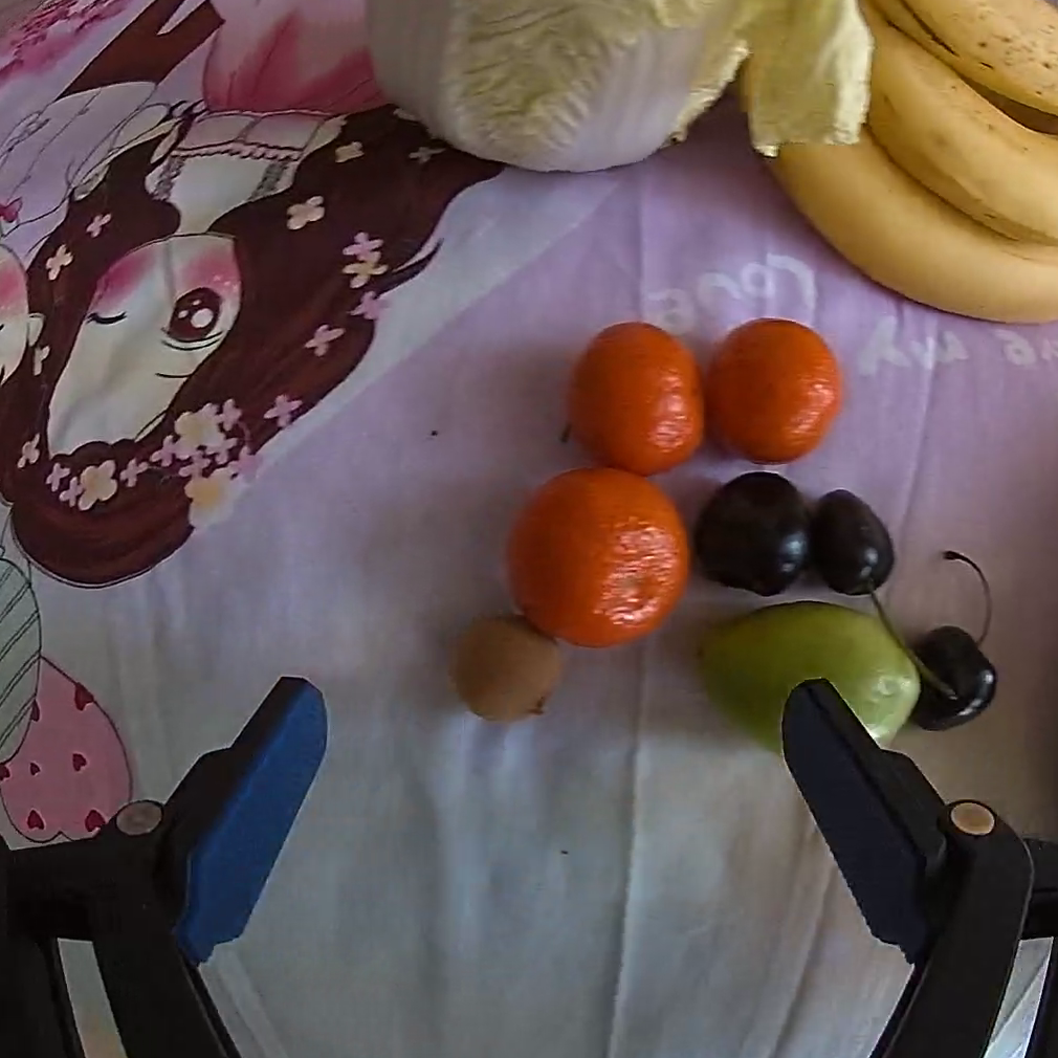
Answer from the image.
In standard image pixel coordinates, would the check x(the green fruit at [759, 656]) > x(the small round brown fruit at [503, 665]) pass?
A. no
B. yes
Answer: B
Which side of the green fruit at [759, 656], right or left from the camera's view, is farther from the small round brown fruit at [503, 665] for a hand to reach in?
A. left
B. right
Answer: B
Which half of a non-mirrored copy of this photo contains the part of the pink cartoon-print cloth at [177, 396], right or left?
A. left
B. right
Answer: A
